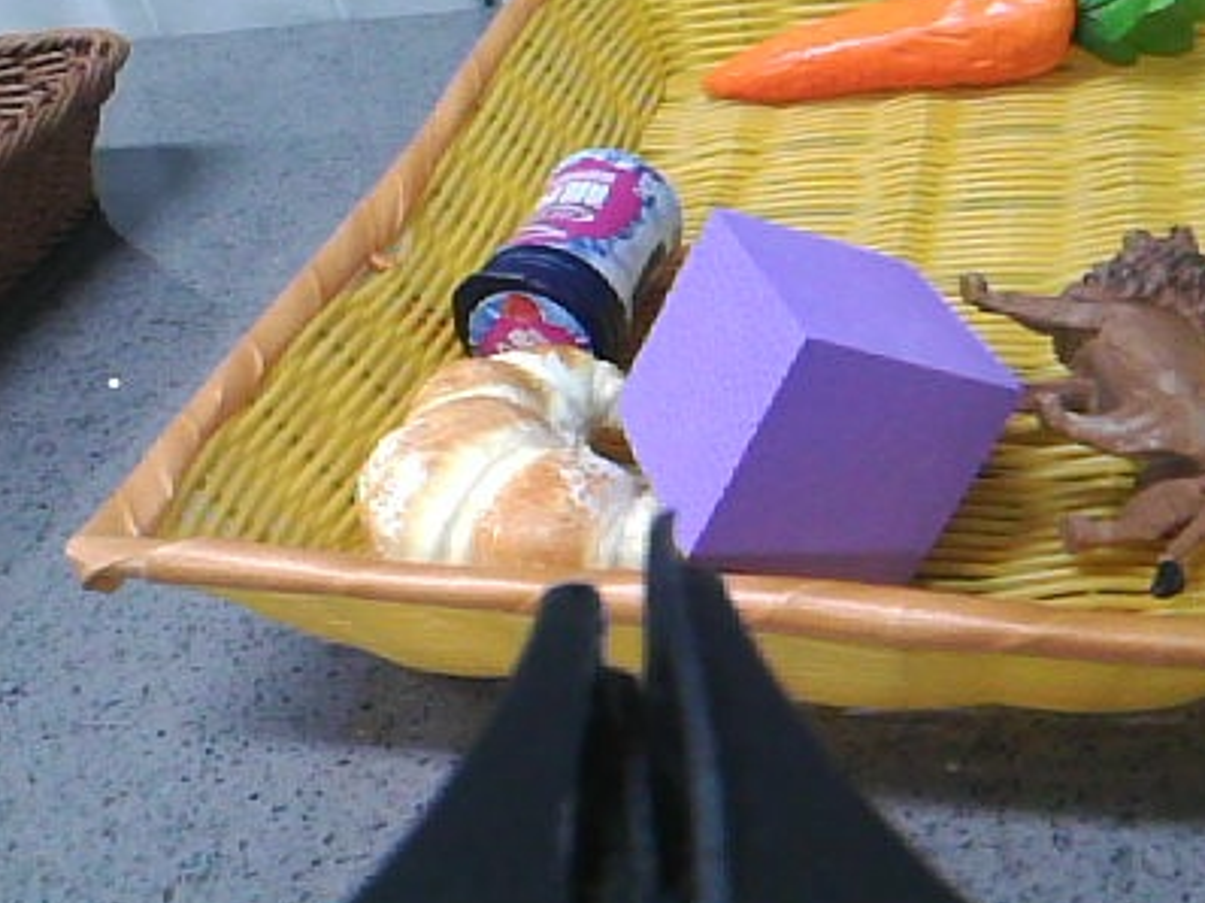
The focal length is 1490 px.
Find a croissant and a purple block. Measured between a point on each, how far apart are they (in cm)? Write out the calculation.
Croissant: pixel (501, 471), depth ≈ 34.0 cm
Purple block: pixel (815, 407), depth ≈ 31.2 cm
Offset across the image ≈ 7.0 cm
Depth offset = 34.0 - 31.2 = 2.8 cm
Distance = sqrt(offset across the image^2 + depth offset^2) = sqrt(7.0^2 + 2.8^2) = 7.5 cm
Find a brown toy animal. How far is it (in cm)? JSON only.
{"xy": [1145, 395], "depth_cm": 35.3}
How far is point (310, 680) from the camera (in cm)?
37.4
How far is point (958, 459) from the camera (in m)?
0.329
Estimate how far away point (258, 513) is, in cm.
36.4
